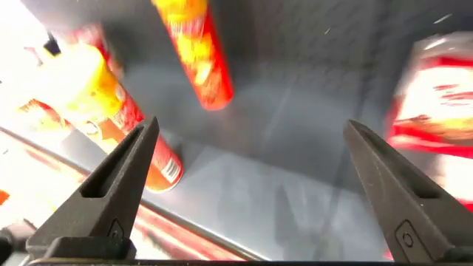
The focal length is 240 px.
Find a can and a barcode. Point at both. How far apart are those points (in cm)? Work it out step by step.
Can: at (186, 15), depth: about 34.3 cm
Barcode: at (171, 169), depth: about 36.5 cm
Gap across the image: about 22.4 cm
Depth gap = 36.5 - 34.3 = 2.2 cm
Distance = sqrt(gap across the image^2 + depth gap^2) = sqrt(22.4^2 + 2.2^2) = 22.5 cm
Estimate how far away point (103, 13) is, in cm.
51.3
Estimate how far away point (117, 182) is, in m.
0.080
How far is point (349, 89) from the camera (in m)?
0.409
